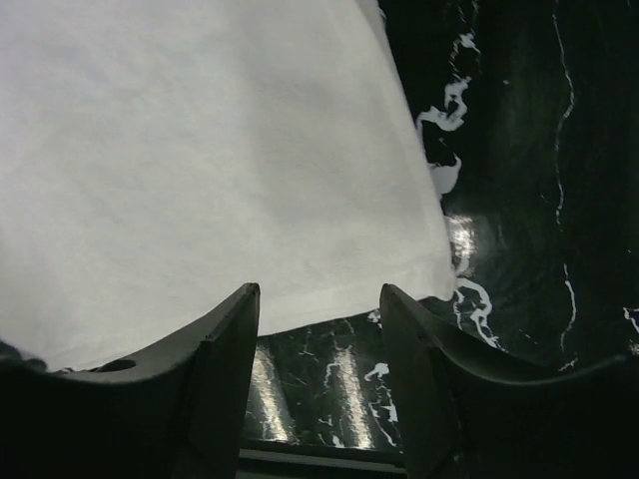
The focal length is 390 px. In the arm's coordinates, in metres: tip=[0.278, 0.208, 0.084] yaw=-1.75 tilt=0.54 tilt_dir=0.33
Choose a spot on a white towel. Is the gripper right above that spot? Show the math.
White towel: pixel (198, 149)
Going straight down, the gripper lands at: (357, 229)
Error right in the image: about -0.090 m
Error up in the image: about 0.041 m
Image right, in the arm's axes = (cos(yaw), sin(yaw)) = (cos(-1.75), sin(-1.75)) = (-0.178, -0.984)
Image up, in the arm's axes = (-sin(yaw), cos(yaw)) = (0.984, -0.178)
Move = error right * image right + error up * image up = -0.090 * (-0.178, -0.984) + 0.041 * (0.984, -0.178) = (0.056, 0.081) m
Target = tip + move = (0.278, 0.208) + (0.056, 0.081) = (0.334, 0.289) m
Length of the move = sqrt(0.056^2 + 0.081^2) = 0.098 m
Lined up (within 0.02 m)? 0.098 >= 0.02, so no
